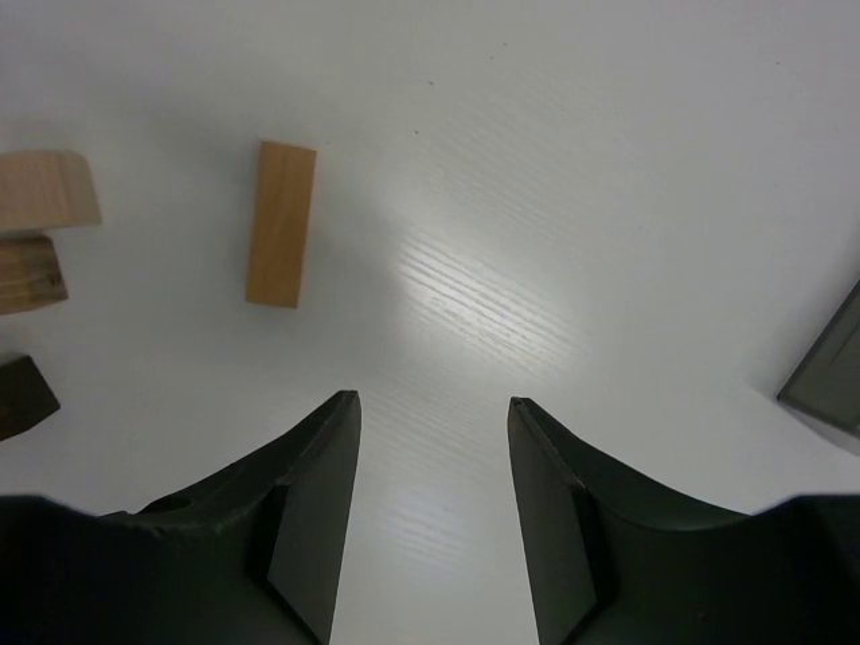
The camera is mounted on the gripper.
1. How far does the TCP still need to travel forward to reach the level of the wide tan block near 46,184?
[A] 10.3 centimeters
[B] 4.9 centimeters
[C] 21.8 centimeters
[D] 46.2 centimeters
A
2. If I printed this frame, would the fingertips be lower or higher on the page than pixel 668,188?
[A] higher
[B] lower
B
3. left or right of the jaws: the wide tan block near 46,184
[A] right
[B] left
B
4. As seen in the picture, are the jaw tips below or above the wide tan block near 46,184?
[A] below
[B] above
A
